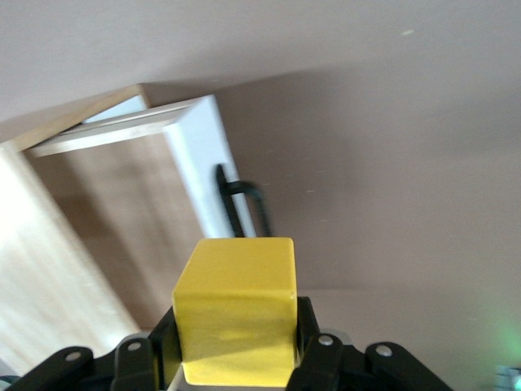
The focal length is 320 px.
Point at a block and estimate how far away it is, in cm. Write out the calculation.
Position in the image: (238, 309)
Endpoints: (173, 312), (297, 312)
Span in the image = 297 - 173 = 124 px
Real span ~ 5.1 cm
Depth = focal length * real span / span in the image = 320 * 5.1 / 124 = 13.2 cm
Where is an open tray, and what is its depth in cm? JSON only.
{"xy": [113, 212], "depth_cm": 33.0}
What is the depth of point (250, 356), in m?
0.13
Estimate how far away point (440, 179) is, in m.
0.40
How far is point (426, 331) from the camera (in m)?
0.55
